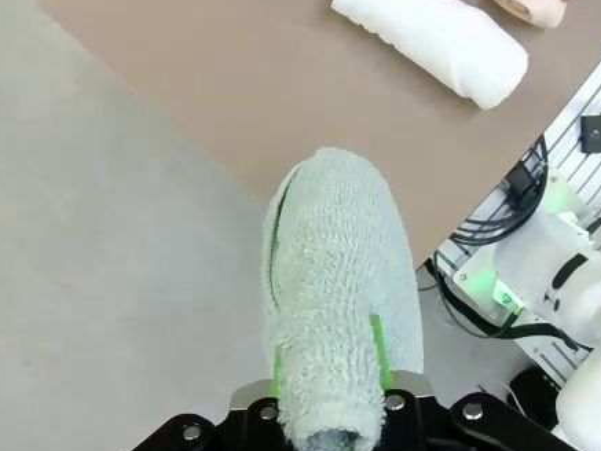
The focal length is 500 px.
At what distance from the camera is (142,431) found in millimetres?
1713

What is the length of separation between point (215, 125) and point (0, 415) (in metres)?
1.86

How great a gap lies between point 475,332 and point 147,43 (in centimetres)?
65.6

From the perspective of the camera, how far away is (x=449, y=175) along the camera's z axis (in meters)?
0.57

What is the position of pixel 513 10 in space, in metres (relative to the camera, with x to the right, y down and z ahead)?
(0.247, -0.244, 0.500)

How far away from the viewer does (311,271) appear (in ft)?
0.47

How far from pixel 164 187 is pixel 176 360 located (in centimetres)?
60.0

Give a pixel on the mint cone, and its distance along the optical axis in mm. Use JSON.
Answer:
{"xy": [336, 246], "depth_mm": 152}

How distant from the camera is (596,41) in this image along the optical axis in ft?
1.74

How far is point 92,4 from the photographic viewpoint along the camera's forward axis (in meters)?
0.52

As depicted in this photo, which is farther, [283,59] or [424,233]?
[424,233]

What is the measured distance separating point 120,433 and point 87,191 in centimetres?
94.5

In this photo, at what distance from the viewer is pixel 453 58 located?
47.2 cm

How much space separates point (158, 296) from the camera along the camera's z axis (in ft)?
5.11

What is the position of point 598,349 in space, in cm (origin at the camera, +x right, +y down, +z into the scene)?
(30.9, 13.0, 44.1)

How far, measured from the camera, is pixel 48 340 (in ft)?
5.26

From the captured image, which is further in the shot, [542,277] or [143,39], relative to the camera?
[542,277]

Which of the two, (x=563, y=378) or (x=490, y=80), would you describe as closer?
(x=490, y=80)
